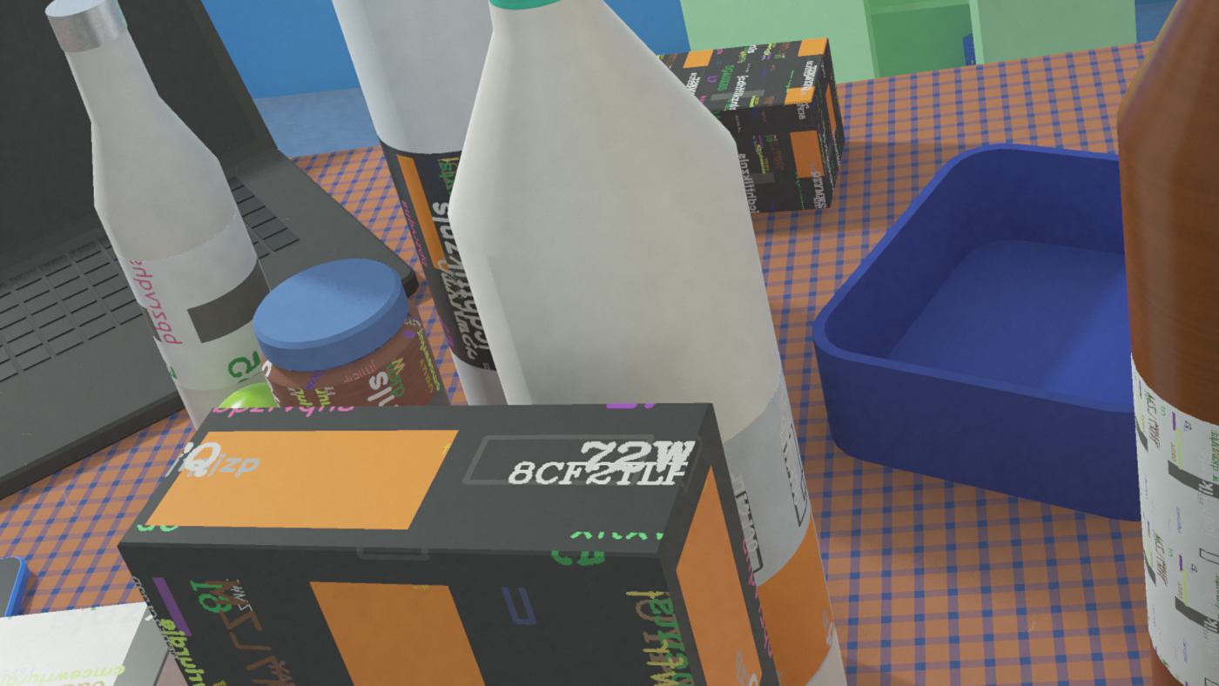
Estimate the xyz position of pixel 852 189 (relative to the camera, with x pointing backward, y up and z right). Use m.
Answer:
(-0.927, 0.083, 0.131)

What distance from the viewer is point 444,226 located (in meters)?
0.746

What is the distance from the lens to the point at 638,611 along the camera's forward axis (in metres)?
0.427

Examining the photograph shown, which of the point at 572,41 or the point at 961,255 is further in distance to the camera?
the point at 961,255

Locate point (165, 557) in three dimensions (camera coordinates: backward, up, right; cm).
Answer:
(-46.3, -5.8, -11.9)

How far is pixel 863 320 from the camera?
0.767 m

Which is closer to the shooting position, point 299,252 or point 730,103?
point 730,103

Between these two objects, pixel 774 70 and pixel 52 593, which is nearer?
pixel 52 593

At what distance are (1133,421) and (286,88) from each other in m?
3.066

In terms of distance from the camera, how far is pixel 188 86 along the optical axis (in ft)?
3.579

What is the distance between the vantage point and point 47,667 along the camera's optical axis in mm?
634

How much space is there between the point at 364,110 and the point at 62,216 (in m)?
2.379

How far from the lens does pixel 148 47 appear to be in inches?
42.77

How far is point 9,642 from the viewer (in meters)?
0.651

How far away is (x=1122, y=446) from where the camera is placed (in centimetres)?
65.6

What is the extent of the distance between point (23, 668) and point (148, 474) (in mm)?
225

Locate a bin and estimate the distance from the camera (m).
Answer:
(999, 310), 0.804 m

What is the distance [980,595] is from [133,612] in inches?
12.66
